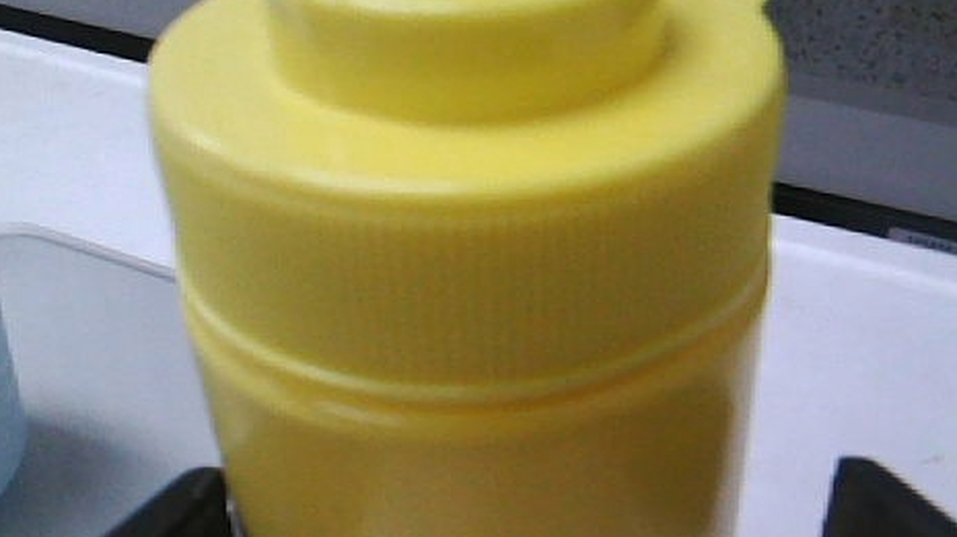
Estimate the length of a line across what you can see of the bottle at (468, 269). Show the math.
Actual span ≈ 6.1 cm
Endpoints: (176, 226), (764, 313)
Apparent span = √((764 - 176)² + (313 - 226)²) = 594 px
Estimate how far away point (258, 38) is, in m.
0.097
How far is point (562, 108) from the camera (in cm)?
8.5
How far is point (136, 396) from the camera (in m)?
0.245
